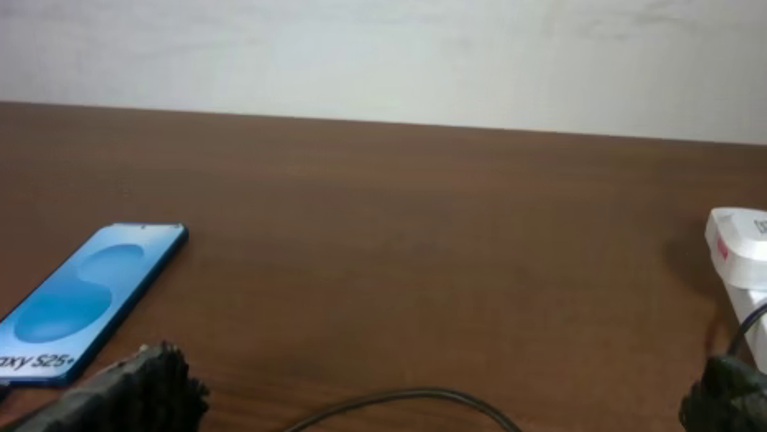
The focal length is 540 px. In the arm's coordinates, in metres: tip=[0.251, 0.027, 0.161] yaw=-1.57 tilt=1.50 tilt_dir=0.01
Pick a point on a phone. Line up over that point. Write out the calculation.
Phone: pixel (36, 349)
Spot straight below the gripper: below the image
Gap right in the image ~ -0.252 m
Gap up in the image ~ 0.162 m
Image right, in the arm's axes = (cos(yaw), sin(yaw)) = (cos(-1.57), sin(-1.57)) = (0.001, -1.000)
Image up, in the arm's axes = (-sin(yaw), cos(yaw)) = (1.000, 0.001)
Move = gap right * image right + gap up * image up = -0.252 * (0.001, -1.000) + 0.162 * (1.000, 0.001) = (0.162, 0.252) m
New position = tip + move = (0.251, 0.027) + (0.162, 0.252) = (0.413, 0.279) m
Length of the move = sqrt(0.162**2 + 0.252**2) = 0.300 m
Already lined up (within 0.02 m)? 0.300 >= 0.02, so no
